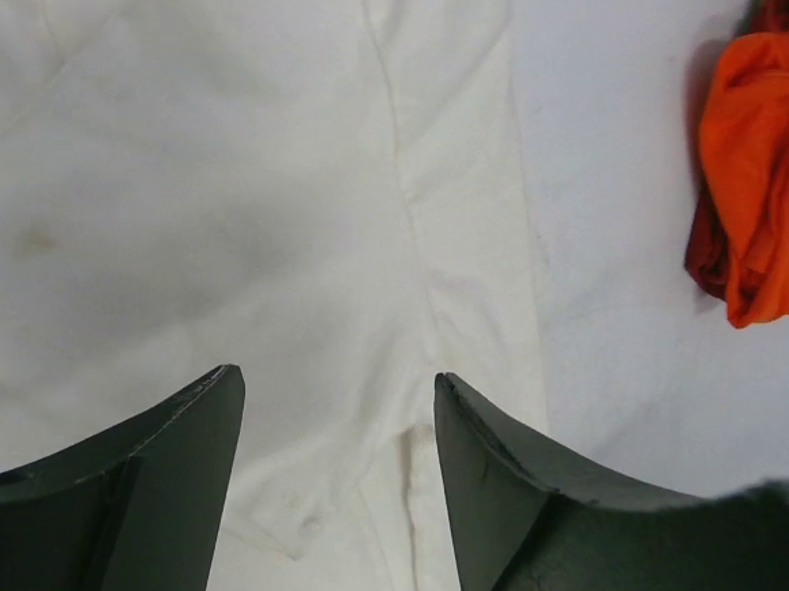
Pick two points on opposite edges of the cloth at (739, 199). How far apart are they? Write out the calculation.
True size ~ 18.7 cm
Opposite edges: (739, 38), (739, 327)
Size in the image = 327 - 38 = 289 px
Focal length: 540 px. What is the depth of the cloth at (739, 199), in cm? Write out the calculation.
Distance = focal length * true size / size in the image = 540 * 18.7 / 289 = 34.9 cm
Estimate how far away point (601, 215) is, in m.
0.305
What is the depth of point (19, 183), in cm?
15.3
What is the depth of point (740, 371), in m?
0.462
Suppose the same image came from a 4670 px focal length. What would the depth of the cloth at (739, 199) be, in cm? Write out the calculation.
Distance = focal length * true size / size in the image = 4670 * 18.7 / 289 = 302.2 cm
